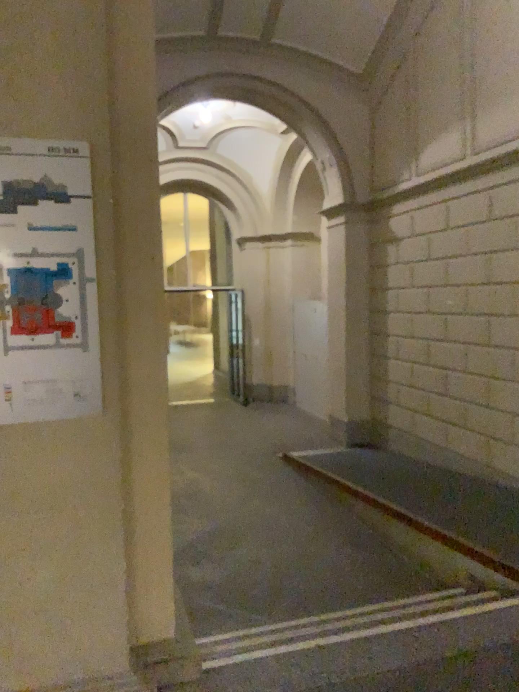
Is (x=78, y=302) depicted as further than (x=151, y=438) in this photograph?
No

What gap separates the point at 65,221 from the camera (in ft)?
6.19

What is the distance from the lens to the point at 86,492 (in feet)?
6.49

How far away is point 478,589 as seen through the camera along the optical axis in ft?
11.0

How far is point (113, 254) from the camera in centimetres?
203

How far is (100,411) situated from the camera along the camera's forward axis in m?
1.96

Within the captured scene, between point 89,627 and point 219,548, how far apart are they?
2741 mm

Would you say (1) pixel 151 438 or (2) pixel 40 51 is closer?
(2) pixel 40 51

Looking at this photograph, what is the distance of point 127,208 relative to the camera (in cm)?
209

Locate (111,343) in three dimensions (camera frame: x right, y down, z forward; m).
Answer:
(-0.51, 0.00, 1.99)

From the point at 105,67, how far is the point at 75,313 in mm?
839

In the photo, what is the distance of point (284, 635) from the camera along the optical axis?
2.80 m

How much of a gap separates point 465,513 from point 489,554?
0.93 meters

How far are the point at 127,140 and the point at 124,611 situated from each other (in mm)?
1665

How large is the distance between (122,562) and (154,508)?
226mm

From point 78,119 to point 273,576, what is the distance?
3.33 metres

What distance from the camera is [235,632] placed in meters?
2.80

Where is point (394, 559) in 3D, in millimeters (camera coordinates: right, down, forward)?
(982, 1579, 4281)

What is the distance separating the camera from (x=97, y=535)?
200cm

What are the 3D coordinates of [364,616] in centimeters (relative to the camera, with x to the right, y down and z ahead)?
(54, 142, 305)
